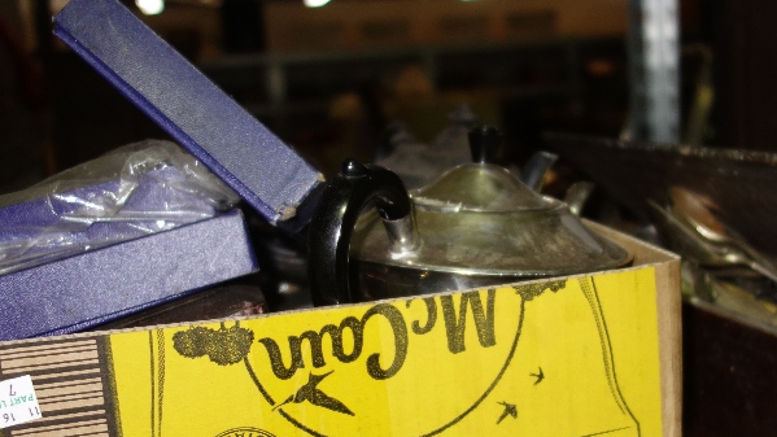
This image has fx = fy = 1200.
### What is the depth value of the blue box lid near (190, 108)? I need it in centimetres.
63.3 centimetres

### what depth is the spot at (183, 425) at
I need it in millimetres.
599 millimetres

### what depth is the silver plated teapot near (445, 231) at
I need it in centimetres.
69.3 centimetres

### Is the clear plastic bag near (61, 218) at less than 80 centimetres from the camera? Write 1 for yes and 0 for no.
1

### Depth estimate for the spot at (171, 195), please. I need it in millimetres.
653 millimetres

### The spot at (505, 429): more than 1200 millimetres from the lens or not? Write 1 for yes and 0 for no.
0

